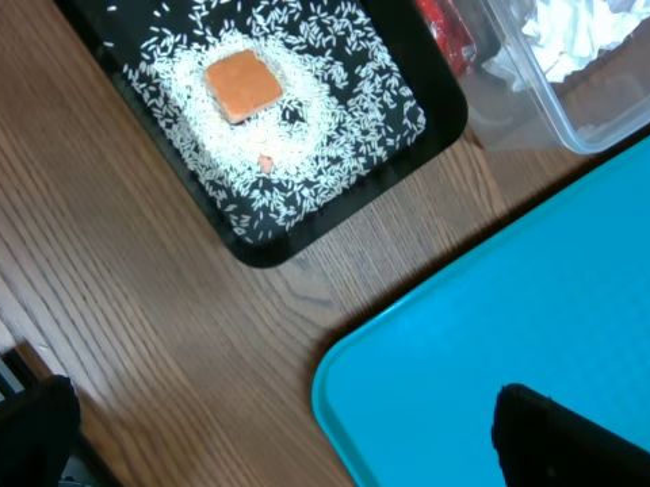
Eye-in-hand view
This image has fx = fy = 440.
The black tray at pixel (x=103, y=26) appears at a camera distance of 28 cm.
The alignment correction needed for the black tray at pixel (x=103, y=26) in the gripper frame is 12 cm to the left and 8 cm up.
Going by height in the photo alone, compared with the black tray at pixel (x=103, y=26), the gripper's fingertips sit lower.
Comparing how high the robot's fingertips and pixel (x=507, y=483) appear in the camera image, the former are higher.
